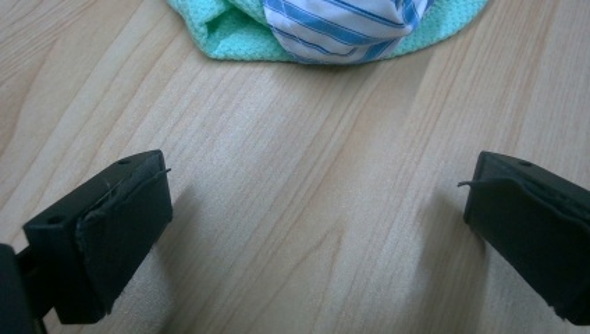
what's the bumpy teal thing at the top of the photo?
a piece of textured cloth
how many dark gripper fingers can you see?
two
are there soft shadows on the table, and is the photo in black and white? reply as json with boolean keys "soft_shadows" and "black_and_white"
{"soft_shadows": true, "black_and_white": false}
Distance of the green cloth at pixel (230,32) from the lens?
12 cm
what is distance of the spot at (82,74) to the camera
12 cm
